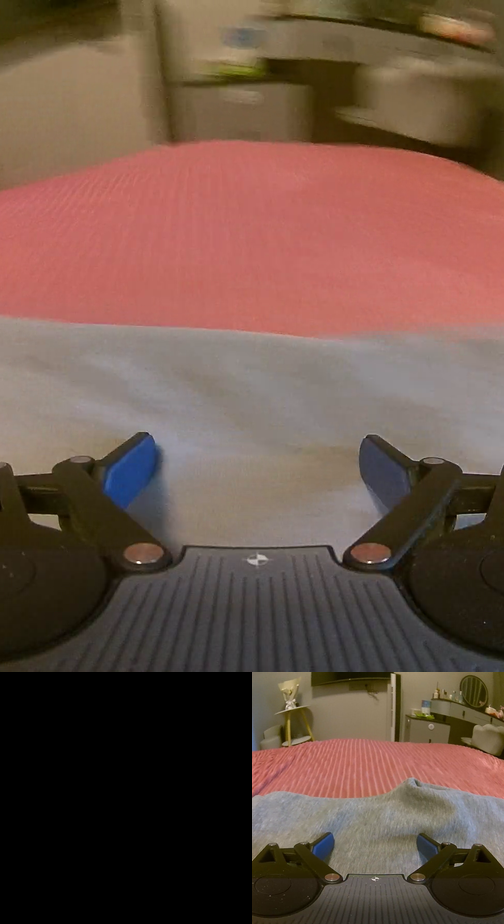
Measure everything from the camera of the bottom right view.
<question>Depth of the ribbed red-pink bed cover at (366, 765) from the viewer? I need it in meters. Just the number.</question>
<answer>0.316</answer>
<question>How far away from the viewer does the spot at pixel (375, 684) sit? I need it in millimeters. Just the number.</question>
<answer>1286</answer>
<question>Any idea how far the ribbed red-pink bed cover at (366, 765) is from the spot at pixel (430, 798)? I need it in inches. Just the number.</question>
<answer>7.6</answer>
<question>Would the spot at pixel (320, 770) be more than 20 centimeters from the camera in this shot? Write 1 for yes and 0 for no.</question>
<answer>1</answer>
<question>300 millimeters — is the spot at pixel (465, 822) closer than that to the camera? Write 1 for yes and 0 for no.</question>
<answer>1</answer>
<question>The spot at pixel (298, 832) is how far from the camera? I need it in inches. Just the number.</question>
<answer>5.3</answer>
